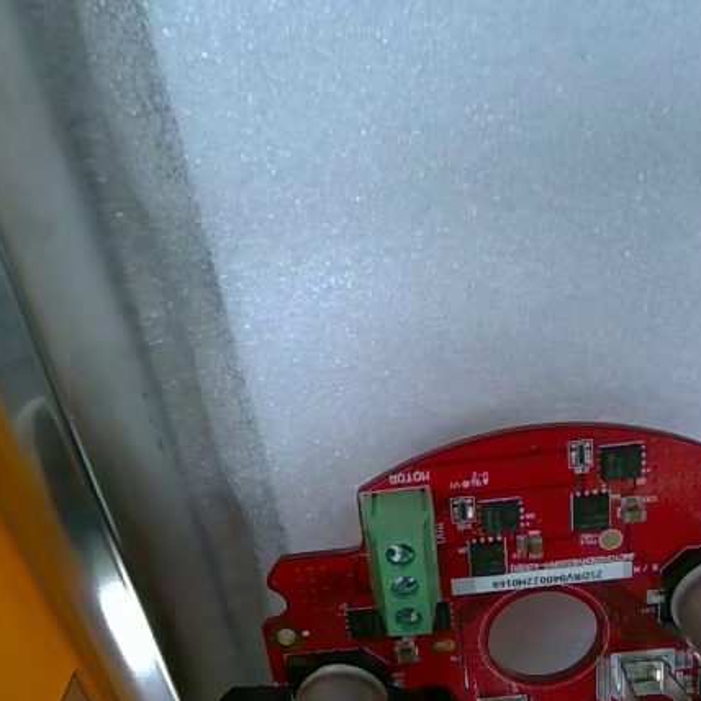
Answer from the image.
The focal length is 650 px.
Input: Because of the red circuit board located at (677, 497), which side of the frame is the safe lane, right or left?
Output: left
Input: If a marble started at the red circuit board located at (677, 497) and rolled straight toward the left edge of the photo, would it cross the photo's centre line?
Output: yes
